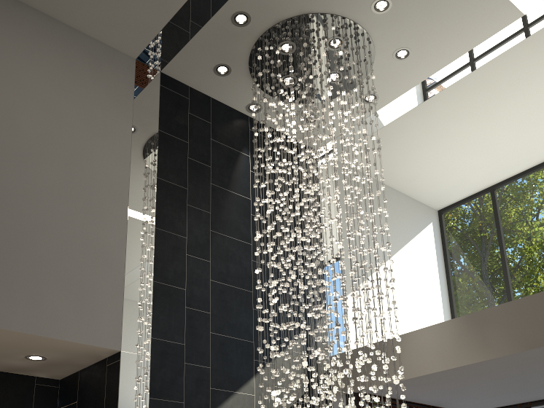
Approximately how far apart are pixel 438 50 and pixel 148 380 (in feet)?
14.6

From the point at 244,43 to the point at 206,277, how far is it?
2.38 metres

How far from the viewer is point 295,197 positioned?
5.98m

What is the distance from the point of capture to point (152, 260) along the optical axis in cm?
592

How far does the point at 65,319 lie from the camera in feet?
16.6

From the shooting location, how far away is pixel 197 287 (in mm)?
6153

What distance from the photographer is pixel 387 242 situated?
5.98 metres

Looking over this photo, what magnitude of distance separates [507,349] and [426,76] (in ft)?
10.2

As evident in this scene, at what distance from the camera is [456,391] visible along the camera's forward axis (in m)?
7.06

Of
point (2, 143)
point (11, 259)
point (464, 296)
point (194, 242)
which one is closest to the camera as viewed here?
point (11, 259)

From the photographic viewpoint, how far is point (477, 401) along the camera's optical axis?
7609mm

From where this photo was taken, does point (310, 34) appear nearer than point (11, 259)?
No

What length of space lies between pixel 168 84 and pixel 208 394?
10.9ft

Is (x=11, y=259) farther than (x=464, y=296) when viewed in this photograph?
No

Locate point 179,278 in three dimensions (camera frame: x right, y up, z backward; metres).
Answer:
(-0.89, -0.72, -6.04)

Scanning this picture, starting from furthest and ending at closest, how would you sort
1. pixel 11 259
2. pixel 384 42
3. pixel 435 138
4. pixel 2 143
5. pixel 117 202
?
pixel 435 138 > pixel 384 42 > pixel 117 202 > pixel 2 143 > pixel 11 259

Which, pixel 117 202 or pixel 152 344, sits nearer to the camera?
pixel 152 344

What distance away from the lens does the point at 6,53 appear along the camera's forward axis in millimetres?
5794

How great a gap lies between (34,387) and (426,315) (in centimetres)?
524

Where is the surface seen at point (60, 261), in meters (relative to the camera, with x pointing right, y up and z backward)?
(-1.79, -0.48, -5.28)

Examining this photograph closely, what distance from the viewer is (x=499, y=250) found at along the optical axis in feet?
29.0

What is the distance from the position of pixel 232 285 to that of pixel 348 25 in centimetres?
277

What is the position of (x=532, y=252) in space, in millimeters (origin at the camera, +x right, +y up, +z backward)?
(3437, -656, -8478)
